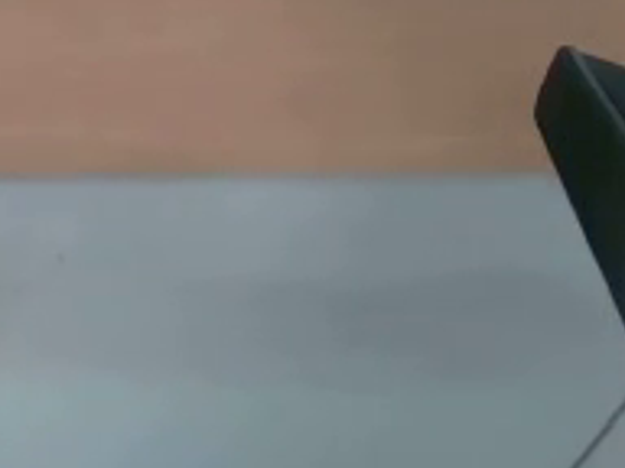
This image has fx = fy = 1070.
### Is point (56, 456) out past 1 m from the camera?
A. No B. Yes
A

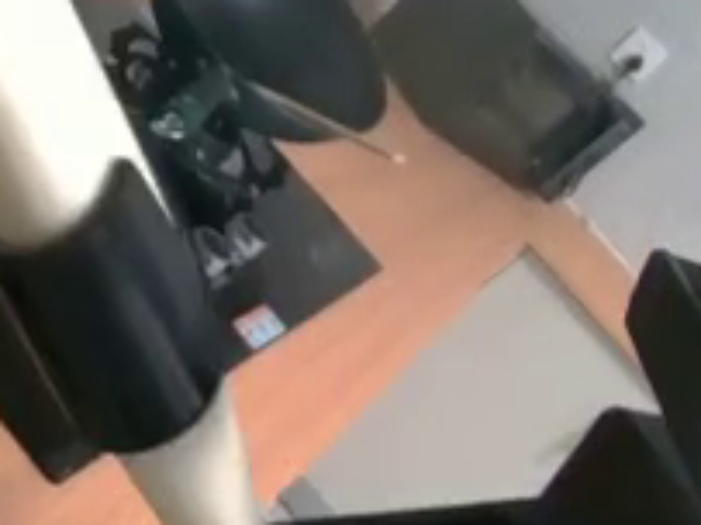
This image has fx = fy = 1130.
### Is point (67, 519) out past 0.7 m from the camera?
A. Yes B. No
B

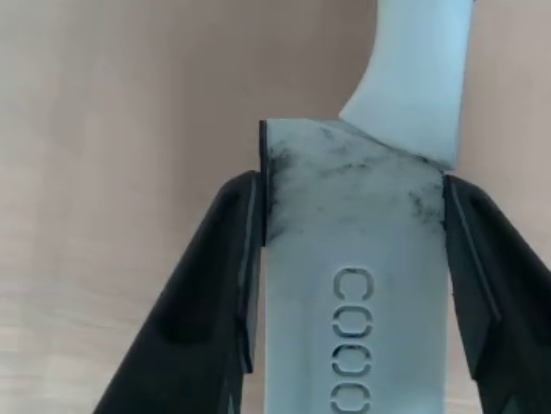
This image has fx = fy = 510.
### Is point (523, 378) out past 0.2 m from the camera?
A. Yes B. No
B

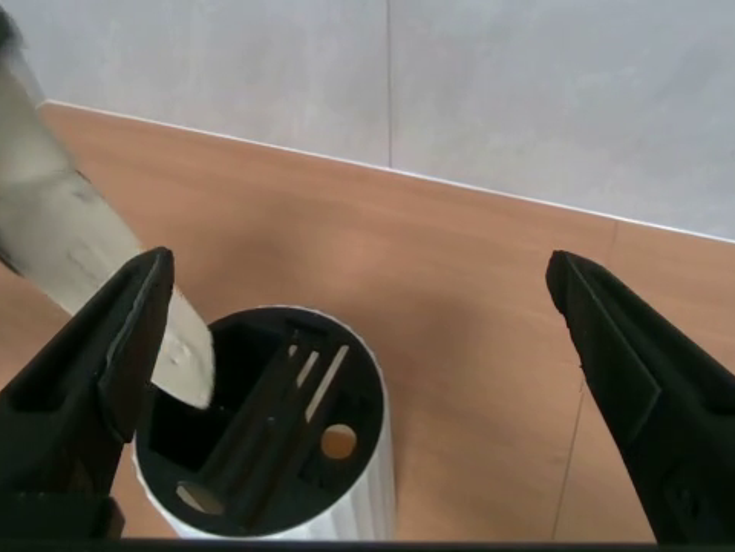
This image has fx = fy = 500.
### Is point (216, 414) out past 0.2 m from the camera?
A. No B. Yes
B

